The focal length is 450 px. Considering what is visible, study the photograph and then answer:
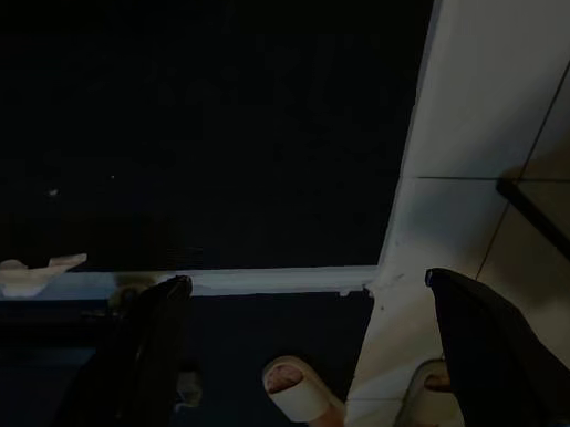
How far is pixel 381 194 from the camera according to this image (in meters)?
0.614

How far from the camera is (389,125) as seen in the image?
0.559m

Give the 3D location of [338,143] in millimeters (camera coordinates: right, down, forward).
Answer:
(65, -86, 559)

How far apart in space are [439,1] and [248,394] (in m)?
0.695

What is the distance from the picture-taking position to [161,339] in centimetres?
8.4

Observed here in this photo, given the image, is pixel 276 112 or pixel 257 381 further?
pixel 257 381

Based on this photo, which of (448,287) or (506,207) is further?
(506,207)

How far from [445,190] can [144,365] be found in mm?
636

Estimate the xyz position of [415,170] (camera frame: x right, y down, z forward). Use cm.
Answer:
(17.9, -5.8, 62.6)

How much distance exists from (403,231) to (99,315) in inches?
18.50

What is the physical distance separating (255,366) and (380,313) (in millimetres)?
239

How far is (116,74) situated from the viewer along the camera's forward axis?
0.479 meters

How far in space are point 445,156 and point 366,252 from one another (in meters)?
0.173

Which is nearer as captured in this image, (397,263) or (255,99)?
(255,99)

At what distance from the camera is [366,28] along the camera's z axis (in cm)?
49.1

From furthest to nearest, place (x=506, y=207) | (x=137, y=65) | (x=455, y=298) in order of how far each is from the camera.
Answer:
(x=506, y=207) > (x=137, y=65) > (x=455, y=298)

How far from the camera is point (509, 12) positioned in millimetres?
540

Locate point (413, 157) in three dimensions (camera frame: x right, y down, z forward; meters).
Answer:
(0.172, -0.075, 0.612)

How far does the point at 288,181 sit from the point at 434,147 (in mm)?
205

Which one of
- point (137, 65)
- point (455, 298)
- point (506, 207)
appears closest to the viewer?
point (455, 298)

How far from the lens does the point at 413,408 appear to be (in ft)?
2.912

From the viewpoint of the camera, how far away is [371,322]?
2.546 ft

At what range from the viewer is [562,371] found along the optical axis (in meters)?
0.074
